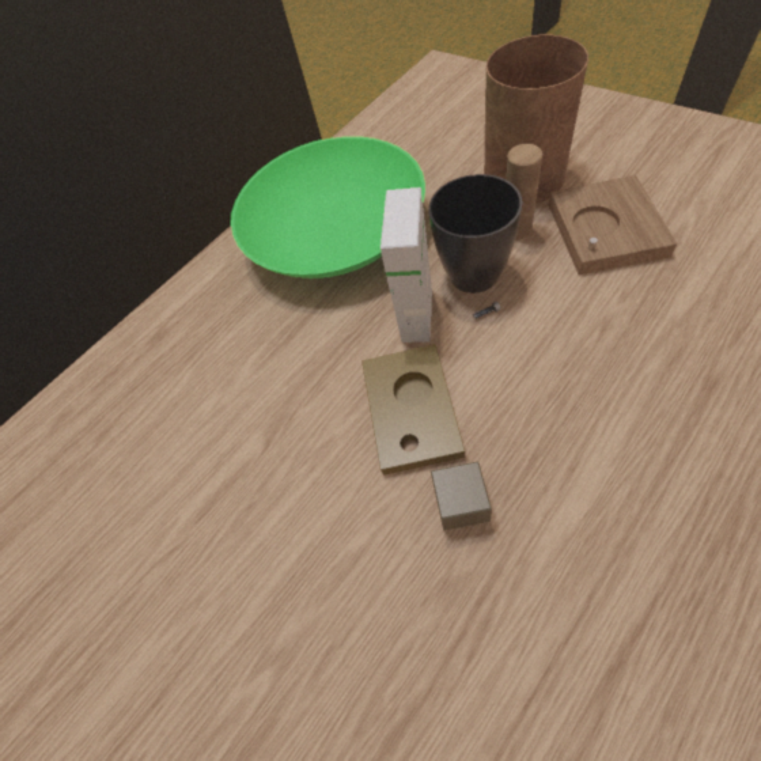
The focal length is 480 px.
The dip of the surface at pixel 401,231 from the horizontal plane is 0°.
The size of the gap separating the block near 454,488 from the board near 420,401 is 0.014 m.
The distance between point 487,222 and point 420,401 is 0.157 m.
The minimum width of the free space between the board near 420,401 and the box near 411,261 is 0.010 m.
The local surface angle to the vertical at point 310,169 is 45°.
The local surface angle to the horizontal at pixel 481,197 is 85°.
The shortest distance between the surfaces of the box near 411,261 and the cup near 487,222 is 0.006 m.
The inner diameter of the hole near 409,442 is 0.013 m.
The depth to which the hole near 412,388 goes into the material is 0.010 m.
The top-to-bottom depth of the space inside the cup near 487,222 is 0.069 m.
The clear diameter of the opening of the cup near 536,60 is 0.072 m.
